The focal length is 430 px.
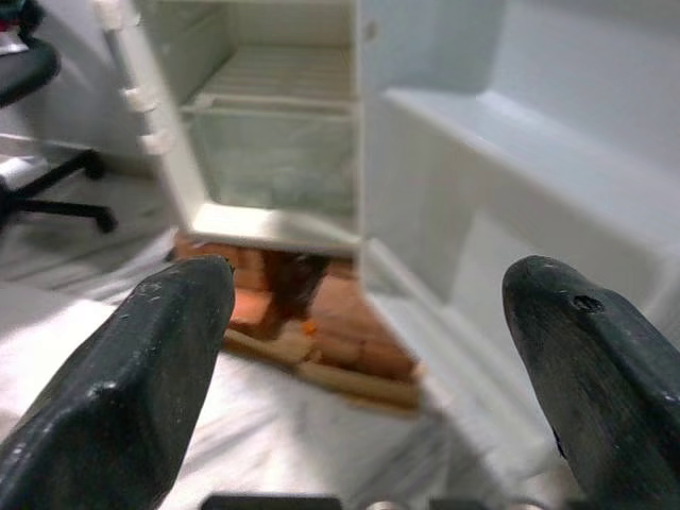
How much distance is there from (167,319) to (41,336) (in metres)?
1.123

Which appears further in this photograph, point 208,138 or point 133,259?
point 133,259

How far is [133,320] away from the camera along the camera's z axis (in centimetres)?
6.6

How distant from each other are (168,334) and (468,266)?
0.465 metres

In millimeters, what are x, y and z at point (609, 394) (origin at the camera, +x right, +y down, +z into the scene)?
(40, 21, 65)

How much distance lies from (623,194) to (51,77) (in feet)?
3.763

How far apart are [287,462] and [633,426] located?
81.6 centimetres

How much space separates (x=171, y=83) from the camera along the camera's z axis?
0.708 m

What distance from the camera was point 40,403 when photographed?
0.057 m

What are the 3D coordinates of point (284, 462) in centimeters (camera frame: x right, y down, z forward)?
(-10.3, 37.6, 78.3)

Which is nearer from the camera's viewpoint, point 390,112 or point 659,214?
point 659,214

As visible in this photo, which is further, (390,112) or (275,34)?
(275,34)

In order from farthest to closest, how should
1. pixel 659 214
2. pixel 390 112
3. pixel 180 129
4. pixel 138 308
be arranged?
pixel 180 129 > pixel 390 112 > pixel 659 214 > pixel 138 308

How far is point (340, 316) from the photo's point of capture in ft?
2.575

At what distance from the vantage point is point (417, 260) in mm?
559

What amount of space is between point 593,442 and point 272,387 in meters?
0.860

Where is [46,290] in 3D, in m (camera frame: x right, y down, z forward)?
(-0.728, 0.089, 1.070)

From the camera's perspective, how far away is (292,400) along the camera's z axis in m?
0.860

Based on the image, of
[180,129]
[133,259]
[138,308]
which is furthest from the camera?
[133,259]

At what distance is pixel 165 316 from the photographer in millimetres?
67

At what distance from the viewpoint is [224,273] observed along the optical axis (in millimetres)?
98

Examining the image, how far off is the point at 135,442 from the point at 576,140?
36.6cm

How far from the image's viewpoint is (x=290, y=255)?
0.986 metres
